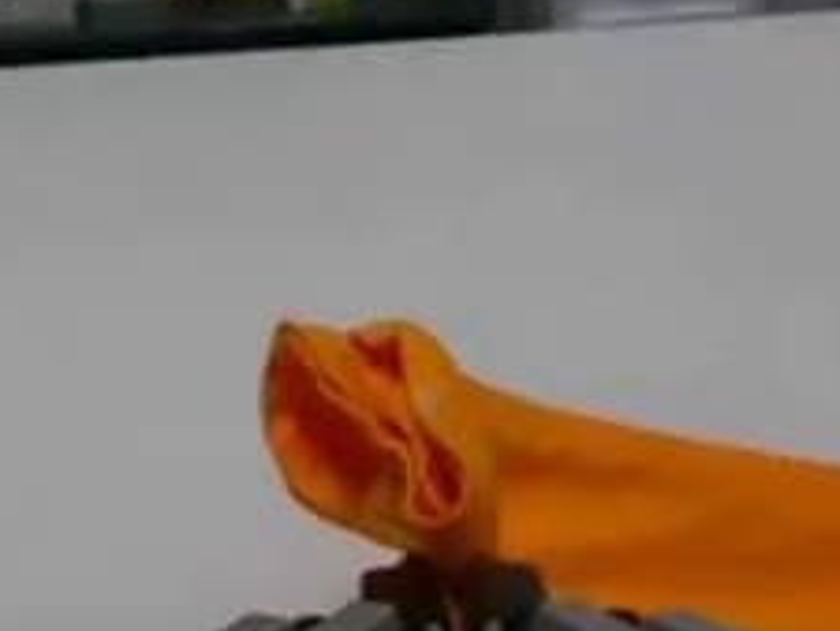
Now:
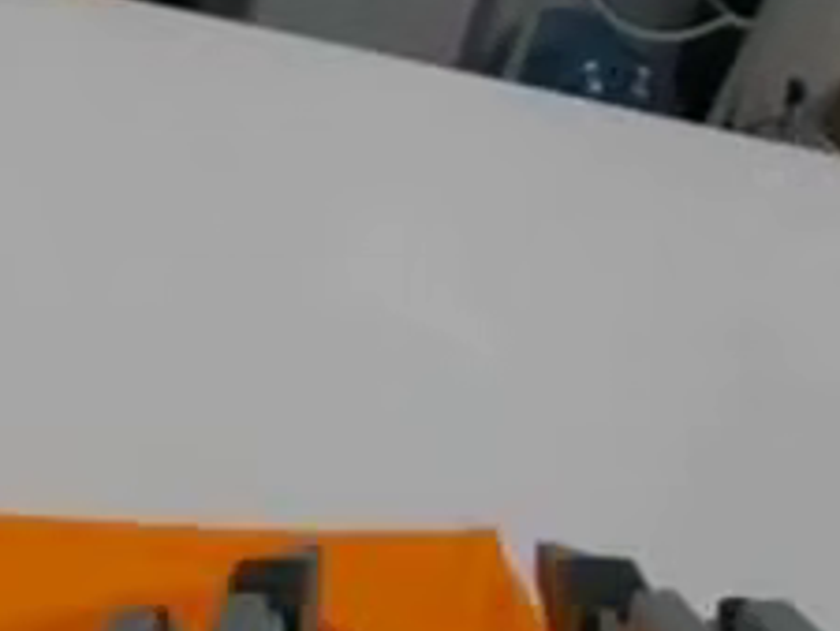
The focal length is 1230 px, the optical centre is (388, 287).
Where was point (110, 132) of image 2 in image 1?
[596, 134]
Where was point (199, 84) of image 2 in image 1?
[648, 79]
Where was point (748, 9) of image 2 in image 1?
out of view
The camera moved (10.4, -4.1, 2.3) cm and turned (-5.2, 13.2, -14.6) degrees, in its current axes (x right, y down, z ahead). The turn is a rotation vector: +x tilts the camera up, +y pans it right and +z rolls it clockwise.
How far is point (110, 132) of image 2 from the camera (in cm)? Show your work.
Same point in image 1: (596, 134)
Lens distortion: small
Corrected for the turn = (596, 134) rotated by (5.2, -13.2, 14.6) degrees = (360, 45)
Parallax in x = 360 - 110 = 250 px
Pixels from centre = 360 - 388 = -28 px
Depth = (focal length * move right - pixels from centre * move ahead) / parallax = (1230 * 10.4 - (-28) * 2.3) / 250 = (12792 - (-64.4)) / 250 = 12856.4 / 250 = 51.4 cm
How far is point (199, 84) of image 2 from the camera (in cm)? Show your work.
Same point in image 1: (648, 79)
Lens distortion: small
Corrected for the turn = (648, 79) rotated by (5.2, -13.2, 14.6) degrees = (423, 6)
Parallax in x = 423 - 199 = 224 px
Pixels from centre = 423 - 388 = 35 px
Depth = (focal length * move right - pixels from centre * move ahead) / parallax = (1230 * 10.4 - 35 * 2.3) / 224 = (12792 - 80.5) / 224 = 12711.5 / 224 = 56.7 cm
